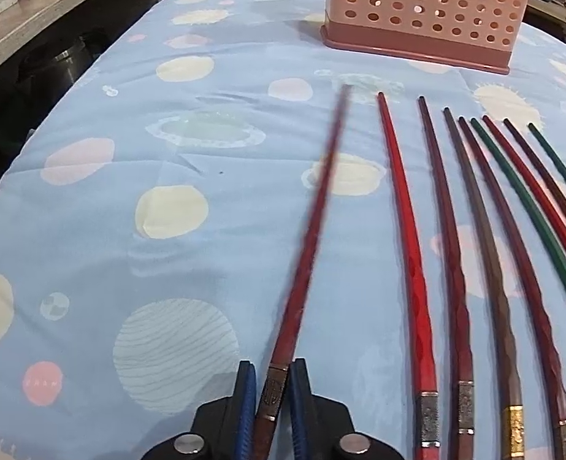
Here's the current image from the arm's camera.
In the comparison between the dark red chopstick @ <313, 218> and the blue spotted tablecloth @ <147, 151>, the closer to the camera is the dark red chopstick.
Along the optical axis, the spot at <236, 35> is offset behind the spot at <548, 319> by eighteen centimetres.
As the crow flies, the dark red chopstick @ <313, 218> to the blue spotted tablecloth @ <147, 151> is ten centimetres.
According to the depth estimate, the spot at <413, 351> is thirteen centimetres from the camera.
